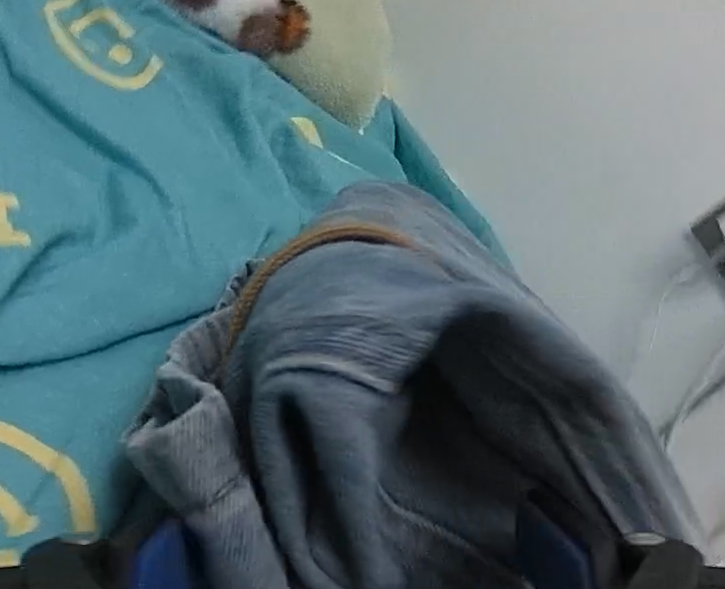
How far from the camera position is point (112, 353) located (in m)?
0.23

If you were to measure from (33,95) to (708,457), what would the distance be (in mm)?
478

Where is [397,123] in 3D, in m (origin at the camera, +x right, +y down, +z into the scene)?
(0.036, -0.175, 0.750)

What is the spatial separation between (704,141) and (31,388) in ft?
1.76

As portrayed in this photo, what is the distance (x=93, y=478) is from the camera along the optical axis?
19.6cm

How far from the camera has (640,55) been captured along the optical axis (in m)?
0.62

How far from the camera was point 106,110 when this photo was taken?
308 millimetres

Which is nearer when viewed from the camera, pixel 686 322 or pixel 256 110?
pixel 256 110

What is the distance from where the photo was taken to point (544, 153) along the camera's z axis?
65.6cm

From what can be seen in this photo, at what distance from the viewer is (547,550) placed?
0.12 m

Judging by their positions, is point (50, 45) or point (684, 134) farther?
point (684, 134)

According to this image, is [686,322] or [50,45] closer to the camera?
[50,45]

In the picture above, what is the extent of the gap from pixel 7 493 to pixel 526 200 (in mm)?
553

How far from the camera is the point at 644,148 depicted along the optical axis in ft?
1.94

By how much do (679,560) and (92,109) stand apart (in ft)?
0.95

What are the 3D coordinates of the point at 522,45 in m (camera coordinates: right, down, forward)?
(0.160, -0.251, 0.708)

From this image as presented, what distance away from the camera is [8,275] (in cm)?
21.7

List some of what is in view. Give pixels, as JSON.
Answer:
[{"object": "bunched denim garment", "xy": [396, 444]}]
